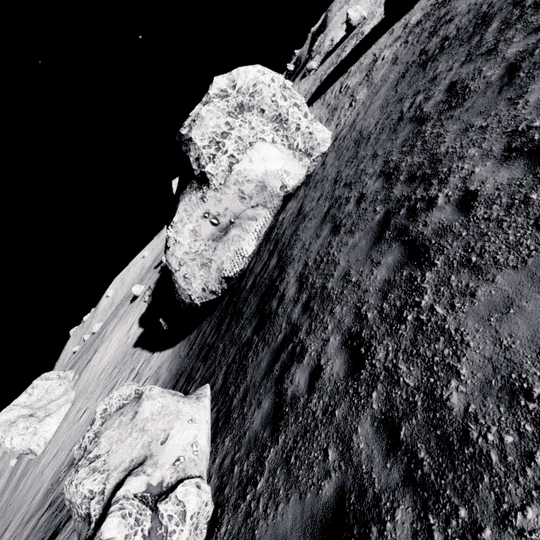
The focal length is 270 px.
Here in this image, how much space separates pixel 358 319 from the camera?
16.9 feet

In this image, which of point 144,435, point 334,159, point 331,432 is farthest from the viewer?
point 334,159

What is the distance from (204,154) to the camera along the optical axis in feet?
46.8

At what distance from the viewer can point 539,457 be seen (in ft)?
7.11

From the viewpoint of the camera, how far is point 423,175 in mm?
6374

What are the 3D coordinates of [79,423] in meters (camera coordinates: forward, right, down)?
(31.49, -22.10, 17.74)

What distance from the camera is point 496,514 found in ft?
7.11

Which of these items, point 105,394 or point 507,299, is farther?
point 105,394

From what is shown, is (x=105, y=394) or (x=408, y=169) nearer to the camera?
(x=408, y=169)

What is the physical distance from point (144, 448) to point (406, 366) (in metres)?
6.17

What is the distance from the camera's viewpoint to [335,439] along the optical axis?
155 inches

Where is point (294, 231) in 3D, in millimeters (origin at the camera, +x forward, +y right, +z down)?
(12870, 1151, -1844)

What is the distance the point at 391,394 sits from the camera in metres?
3.62

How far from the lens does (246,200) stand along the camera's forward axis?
1482 cm

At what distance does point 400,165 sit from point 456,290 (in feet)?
17.2

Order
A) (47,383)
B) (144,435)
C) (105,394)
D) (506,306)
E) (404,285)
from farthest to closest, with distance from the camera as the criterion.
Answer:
1. (47,383)
2. (105,394)
3. (144,435)
4. (404,285)
5. (506,306)

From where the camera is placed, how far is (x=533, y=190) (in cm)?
374

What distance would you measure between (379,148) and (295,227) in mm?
4822

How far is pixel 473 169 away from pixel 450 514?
5274 mm

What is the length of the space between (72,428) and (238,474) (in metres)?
38.0

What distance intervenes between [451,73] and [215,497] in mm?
13263

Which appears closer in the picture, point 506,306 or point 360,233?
point 506,306

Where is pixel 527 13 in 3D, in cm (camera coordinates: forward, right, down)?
(702, 665, -664)
